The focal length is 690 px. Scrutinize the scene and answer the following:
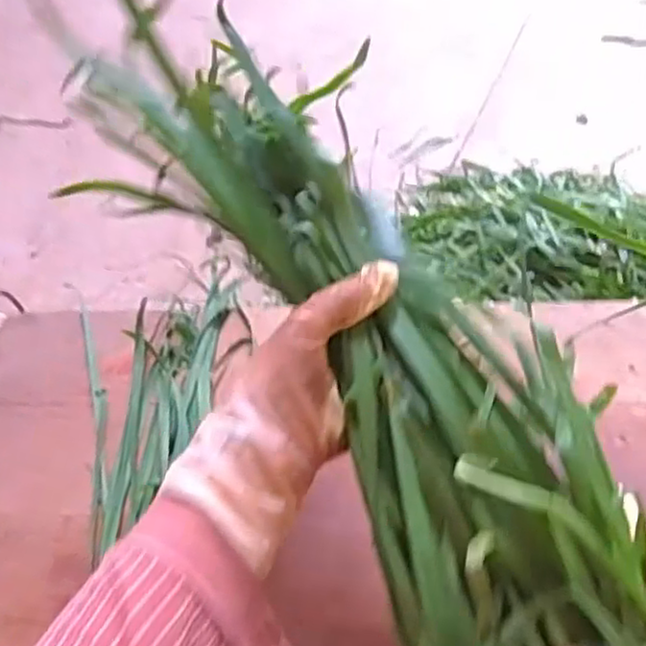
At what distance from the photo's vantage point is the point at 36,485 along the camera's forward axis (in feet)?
1.948

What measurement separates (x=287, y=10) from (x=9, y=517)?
156.5 centimetres

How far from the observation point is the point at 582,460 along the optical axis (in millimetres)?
325

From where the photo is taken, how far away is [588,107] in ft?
4.621

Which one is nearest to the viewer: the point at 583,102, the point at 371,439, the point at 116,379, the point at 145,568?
the point at 145,568

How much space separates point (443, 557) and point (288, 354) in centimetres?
12.9

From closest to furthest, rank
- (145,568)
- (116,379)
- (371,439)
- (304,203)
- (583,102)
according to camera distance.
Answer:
(145,568), (371,439), (304,203), (116,379), (583,102)

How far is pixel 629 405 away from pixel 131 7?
0.458 metres

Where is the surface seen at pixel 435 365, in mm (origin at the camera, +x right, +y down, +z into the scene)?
(61, 24, 365)

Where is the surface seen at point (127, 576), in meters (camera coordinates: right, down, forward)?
(-0.083, 0.109, 0.293)

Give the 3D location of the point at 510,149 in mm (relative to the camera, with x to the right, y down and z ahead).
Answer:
(360, -325, 1328)

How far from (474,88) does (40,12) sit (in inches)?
53.10

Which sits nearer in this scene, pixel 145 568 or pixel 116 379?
pixel 145 568

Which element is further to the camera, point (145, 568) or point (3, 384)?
point (3, 384)

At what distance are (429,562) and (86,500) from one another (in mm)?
361

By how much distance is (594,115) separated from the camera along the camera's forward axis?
1.391 metres

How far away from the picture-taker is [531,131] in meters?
1.375

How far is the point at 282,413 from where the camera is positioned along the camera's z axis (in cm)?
34.7

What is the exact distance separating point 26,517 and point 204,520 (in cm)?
33.2

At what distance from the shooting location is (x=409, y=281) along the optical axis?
0.387 m

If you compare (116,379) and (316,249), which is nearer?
(316,249)

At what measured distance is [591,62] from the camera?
1.511m

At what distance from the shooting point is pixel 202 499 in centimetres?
31.7
